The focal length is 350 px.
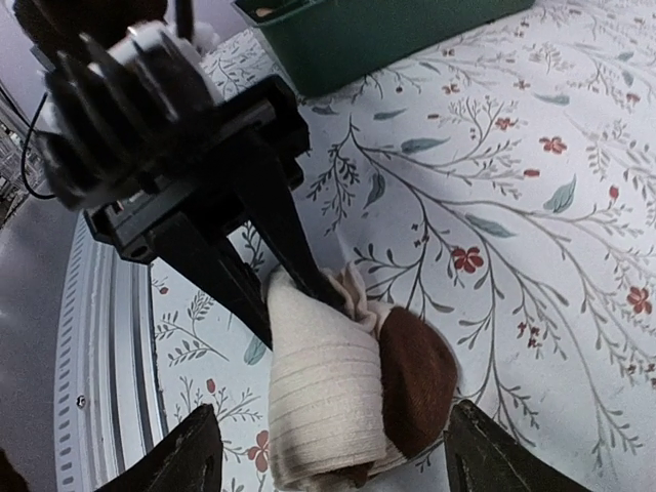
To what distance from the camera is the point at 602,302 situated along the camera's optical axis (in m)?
0.12

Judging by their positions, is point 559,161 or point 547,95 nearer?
point 559,161

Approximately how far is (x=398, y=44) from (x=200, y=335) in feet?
0.90

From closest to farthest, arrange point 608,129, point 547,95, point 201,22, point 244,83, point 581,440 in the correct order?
point 581,440, point 608,129, point 547,95, point 244,83, point 201,22

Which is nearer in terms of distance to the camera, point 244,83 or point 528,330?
point 528,330

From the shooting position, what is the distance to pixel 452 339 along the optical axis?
0.14 metres

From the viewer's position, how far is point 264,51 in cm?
42.1

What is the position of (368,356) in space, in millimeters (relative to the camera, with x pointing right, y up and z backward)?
(13, -39, -115)

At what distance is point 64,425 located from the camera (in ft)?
0.61

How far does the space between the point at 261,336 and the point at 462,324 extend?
85 millimetres

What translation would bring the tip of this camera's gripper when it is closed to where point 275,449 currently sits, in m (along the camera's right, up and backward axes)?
(-0.019, -0.015, -0.007)

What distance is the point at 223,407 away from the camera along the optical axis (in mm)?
159

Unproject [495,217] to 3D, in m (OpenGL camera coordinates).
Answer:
(0.084, 0.013, -0.163)

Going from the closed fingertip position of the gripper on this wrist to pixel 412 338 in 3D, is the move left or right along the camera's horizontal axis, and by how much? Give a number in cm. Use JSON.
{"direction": "right", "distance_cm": 3.2}

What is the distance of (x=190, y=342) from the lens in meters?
0.19

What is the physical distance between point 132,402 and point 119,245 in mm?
126

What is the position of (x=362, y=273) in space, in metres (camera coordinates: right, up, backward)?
(0.016, -0.015, -0.175)

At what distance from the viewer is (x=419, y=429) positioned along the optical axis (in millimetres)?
111

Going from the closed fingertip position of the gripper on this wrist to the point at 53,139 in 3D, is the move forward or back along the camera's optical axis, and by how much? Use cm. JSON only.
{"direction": "back", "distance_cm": 4.9}

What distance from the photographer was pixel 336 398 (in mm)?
99

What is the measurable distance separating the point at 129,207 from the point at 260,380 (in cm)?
10.1

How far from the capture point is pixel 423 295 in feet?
0.51

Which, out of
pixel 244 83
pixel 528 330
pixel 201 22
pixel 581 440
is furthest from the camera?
pixel 201 22

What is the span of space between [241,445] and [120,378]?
11.0cm

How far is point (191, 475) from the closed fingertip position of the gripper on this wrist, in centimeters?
4.4

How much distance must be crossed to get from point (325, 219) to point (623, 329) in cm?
16.7
